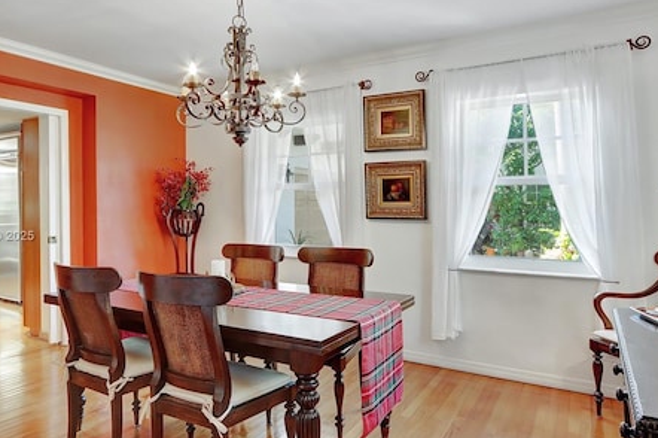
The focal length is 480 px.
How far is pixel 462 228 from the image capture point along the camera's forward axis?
3.59 m

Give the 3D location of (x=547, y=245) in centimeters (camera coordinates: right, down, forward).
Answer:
(159, 19, 352)

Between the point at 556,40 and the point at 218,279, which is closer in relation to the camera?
the point at 218,279

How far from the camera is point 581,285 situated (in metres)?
3.26

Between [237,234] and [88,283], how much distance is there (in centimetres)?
283

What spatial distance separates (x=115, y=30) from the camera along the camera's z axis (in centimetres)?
341

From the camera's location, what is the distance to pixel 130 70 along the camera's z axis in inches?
173

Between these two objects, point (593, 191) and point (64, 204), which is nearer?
point (593, 191)

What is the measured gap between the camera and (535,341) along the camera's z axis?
3.40 meters

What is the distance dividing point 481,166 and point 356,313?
6.16 feet

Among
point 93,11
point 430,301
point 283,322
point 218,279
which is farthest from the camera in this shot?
point 430,301

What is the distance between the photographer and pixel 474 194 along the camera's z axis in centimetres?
354

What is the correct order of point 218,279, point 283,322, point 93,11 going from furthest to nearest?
point 93,11
point 283,322
point 218,279

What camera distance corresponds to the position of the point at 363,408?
6.61 ft

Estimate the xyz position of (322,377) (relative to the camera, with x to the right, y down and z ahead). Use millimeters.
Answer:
(-51, 1159, 3450)

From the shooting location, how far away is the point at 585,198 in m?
3.20

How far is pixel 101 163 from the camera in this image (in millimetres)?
4343

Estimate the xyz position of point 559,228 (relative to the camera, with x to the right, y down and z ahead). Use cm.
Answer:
(165, 7, 347)

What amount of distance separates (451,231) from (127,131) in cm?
314

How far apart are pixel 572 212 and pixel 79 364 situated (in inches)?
122

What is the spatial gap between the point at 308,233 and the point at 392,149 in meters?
1.12

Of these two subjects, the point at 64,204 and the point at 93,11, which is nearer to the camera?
the point at 93,11

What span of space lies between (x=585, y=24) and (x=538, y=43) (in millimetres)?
301
